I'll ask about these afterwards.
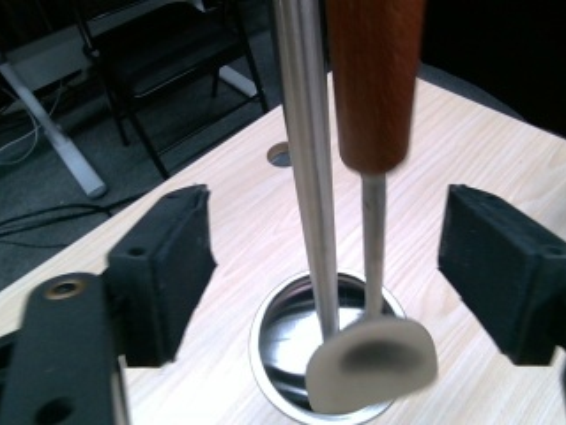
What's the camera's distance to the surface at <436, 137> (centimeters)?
49.6 cm
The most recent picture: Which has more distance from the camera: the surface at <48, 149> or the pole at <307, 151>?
the surface at <48, 149>
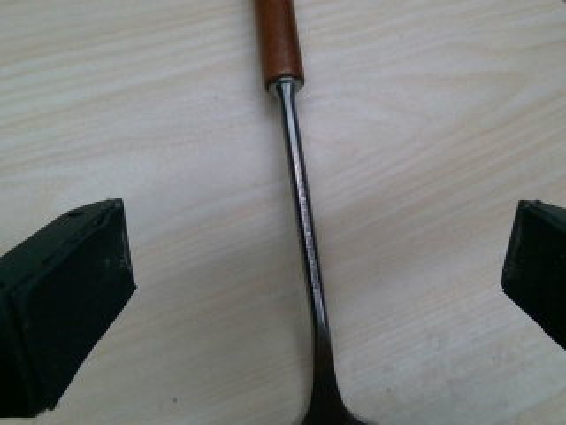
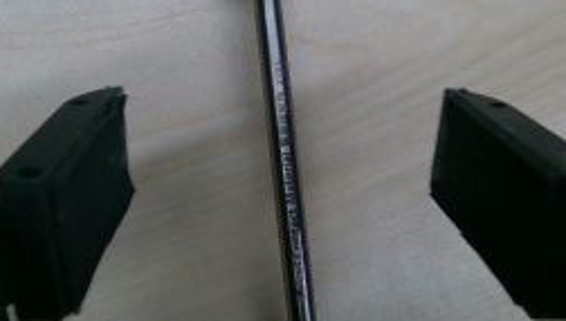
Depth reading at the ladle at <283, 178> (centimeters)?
10.2 cm
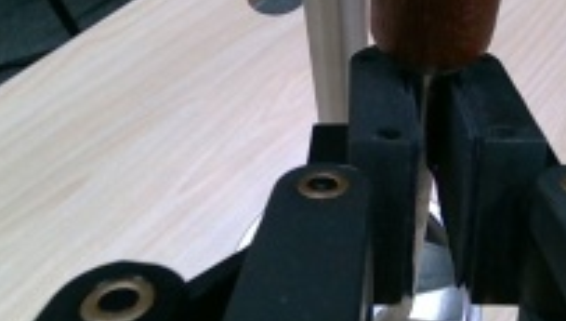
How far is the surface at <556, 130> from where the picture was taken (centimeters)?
39.9 cm
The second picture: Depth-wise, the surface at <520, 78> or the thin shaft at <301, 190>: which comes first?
the thin shaft at <301, 190>
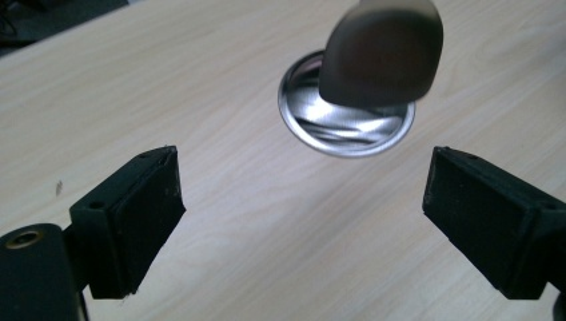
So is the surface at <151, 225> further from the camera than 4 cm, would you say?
yes
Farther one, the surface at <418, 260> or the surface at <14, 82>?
the surface at <14, 82>
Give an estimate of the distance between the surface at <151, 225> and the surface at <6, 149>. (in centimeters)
34.1 cm
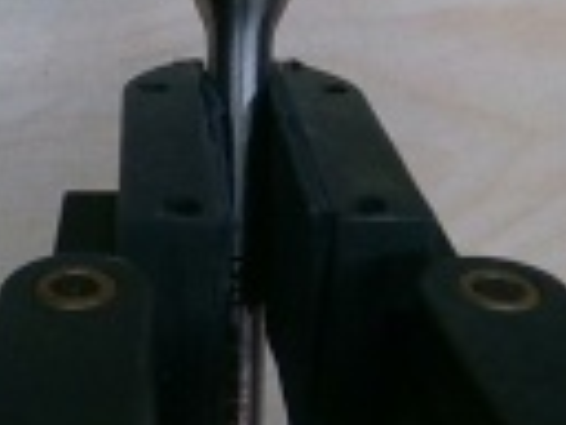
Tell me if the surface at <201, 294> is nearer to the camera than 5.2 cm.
no
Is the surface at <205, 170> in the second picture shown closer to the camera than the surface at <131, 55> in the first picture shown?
yes
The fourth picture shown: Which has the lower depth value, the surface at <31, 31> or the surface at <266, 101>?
the surface at <266, 101>
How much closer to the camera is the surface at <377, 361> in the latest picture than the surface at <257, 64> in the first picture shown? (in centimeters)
175.9 cm
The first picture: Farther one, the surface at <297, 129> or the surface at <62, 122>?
the surface at <62, 122>
